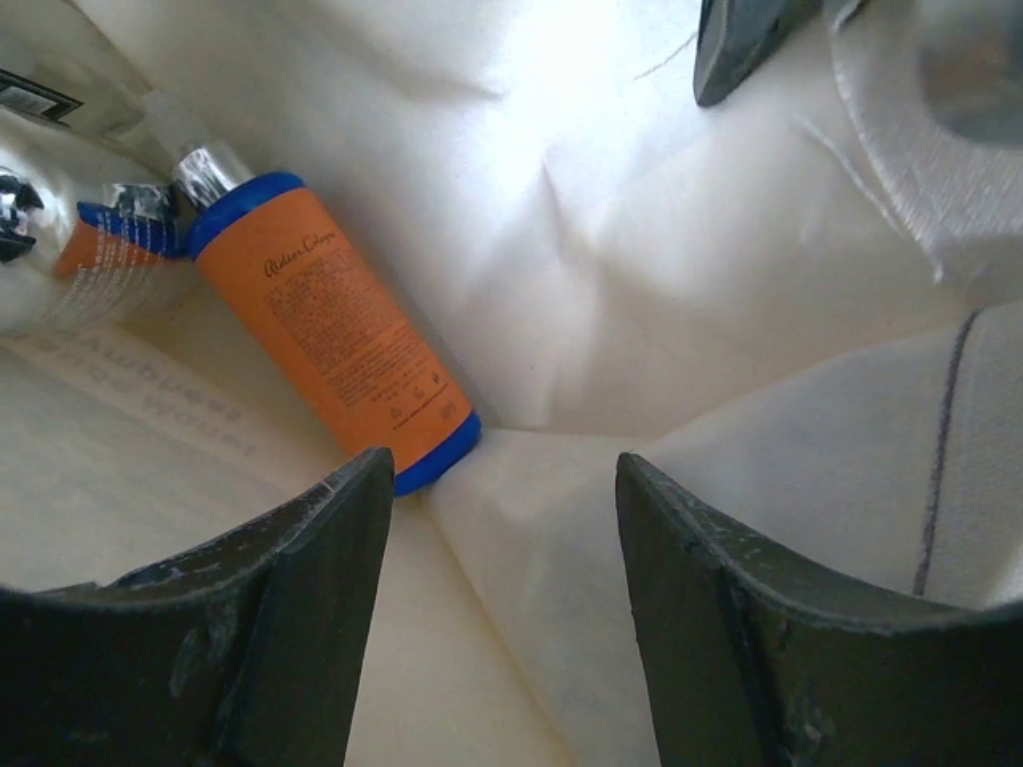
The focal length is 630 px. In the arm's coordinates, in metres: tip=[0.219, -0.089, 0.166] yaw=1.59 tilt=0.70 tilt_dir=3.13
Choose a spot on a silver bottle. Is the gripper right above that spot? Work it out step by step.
Silver bottle: pixel (72, 264)
Going straight down, the gripper lands at: (512, 383)
Error right in the image: about -0.141 m
Error up in the image: about 0.050 m
Image right, in the arm's axes = (cos(yaw), sin(yaw)) = (cos(1.59), sin(1.59)) = (-0.019, 1.000)
Image up, in the arm's axes = (-sin(yaw), cos(yaw)) = (-1.000, -0.019)
Move = error right * image right + error up * image up = -0.141 * (-0.019, 1.000) + 0.050 * (-1.000, -0.019) = (-0.047, -0.142) m
New position = tip + move = (0.219, -0.089) + (-0.047, -0.142) = (0.172, -0.231) m
Length of the move = sqrt((-0.047)^2 + (-0.142)^2) = 0.150 m
Lined up (within 0.02 m)? 0.150 >= 0.02, so no
